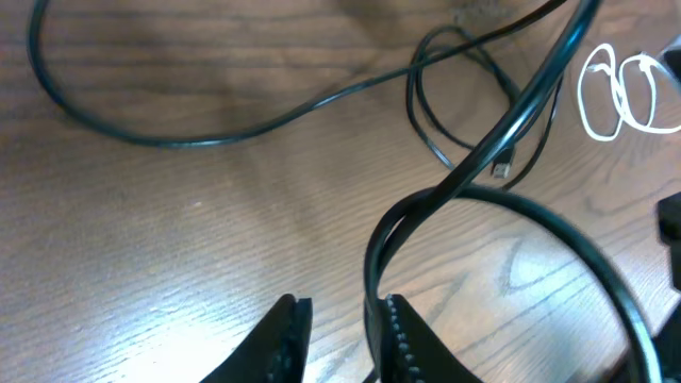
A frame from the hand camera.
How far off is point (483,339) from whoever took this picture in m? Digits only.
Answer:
0.308
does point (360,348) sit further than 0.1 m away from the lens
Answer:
yes
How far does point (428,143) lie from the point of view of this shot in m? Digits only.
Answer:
0.291
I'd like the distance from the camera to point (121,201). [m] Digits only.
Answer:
0.185
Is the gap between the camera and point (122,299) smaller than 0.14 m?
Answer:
no
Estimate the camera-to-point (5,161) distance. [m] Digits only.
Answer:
0.164
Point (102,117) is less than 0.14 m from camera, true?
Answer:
no
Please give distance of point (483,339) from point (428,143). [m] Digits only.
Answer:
0.183
